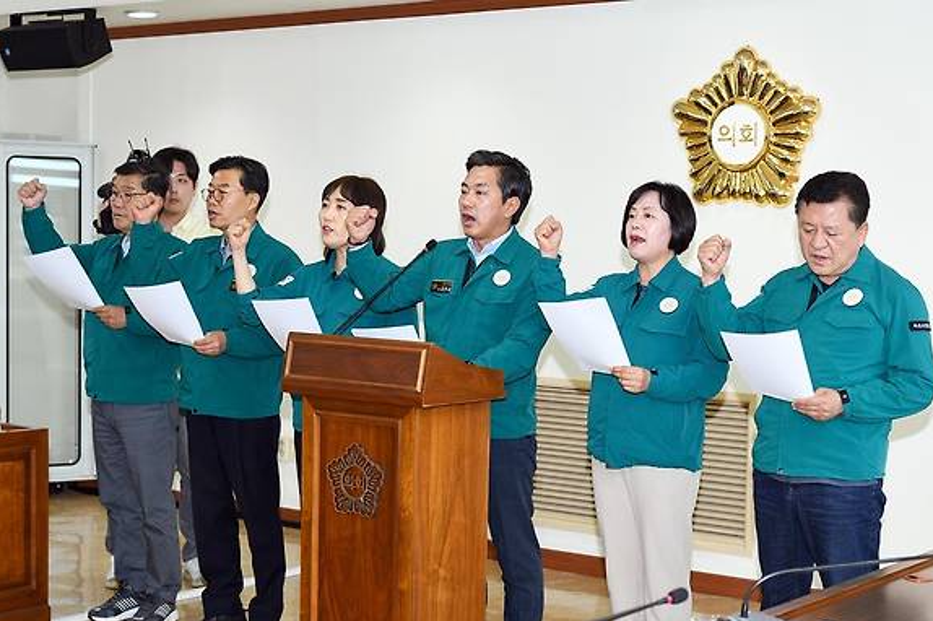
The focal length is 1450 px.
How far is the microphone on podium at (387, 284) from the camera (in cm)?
377.1
